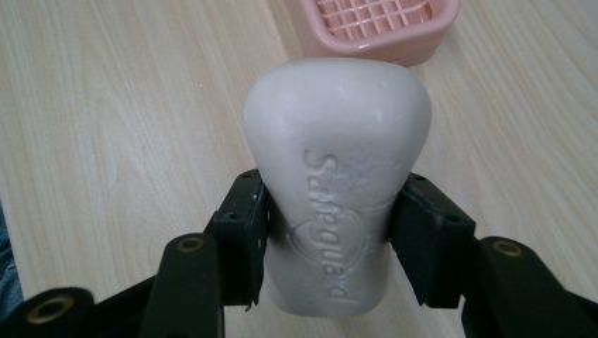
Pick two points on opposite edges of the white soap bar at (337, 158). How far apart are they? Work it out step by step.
Real span ≈ 7.4 cm
Opposite edges: (337, 59), (337, 316)
Apparent span = 316 − 59 = 257 px
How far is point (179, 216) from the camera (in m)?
0.17
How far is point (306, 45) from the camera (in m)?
0.18
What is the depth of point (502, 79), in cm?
19.1
